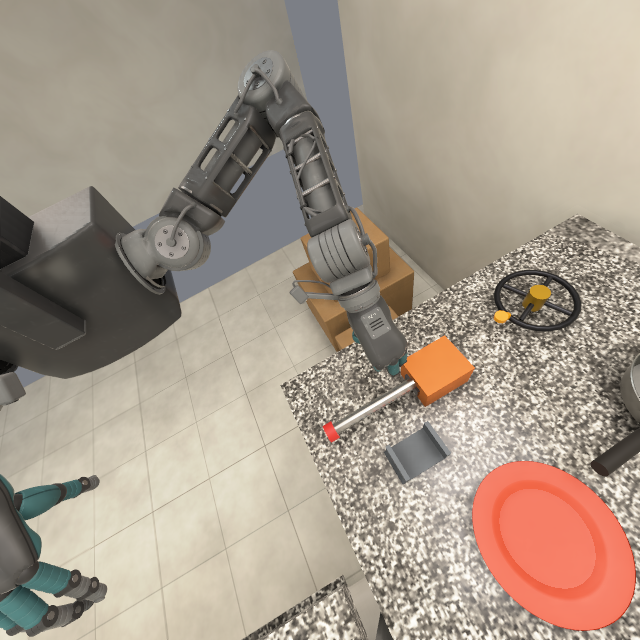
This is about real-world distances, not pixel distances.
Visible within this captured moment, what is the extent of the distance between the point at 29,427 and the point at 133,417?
0.744 m

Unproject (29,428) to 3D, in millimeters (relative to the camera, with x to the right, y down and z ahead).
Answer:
(-1788, 668, 1815)

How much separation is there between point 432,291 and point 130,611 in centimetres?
201.5

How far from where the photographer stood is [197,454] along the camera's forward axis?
1.490 metres

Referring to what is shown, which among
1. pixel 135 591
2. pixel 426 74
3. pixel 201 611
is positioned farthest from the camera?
pixel 135 591

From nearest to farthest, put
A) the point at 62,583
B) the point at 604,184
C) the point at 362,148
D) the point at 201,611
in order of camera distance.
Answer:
the point at 62,583
the point at 604,184
the point at 201,611
the point at 362,148

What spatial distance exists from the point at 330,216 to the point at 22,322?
0.513 metres

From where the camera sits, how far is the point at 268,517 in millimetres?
1273

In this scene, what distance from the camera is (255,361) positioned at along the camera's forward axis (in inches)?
66.81

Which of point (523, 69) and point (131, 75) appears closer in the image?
point (523, 69)

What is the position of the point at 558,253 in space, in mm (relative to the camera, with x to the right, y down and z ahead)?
(555, -155, 686)

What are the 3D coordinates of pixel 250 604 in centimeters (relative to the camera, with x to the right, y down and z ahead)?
(-26.7, 109.5, 113.5)

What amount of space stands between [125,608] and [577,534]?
166.9 centimetres

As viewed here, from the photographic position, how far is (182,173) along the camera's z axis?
2642mm

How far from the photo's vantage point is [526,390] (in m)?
0.553

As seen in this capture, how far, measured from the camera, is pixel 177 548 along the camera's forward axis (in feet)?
4.234

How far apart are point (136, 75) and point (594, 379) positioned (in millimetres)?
2991

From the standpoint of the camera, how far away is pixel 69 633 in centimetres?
121.8

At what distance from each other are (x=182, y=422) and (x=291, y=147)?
61.85 inches

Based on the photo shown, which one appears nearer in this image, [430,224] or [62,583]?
[62,583]

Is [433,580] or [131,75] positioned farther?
[131,75]

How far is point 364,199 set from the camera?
6.577 feet

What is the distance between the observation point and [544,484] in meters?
0.468
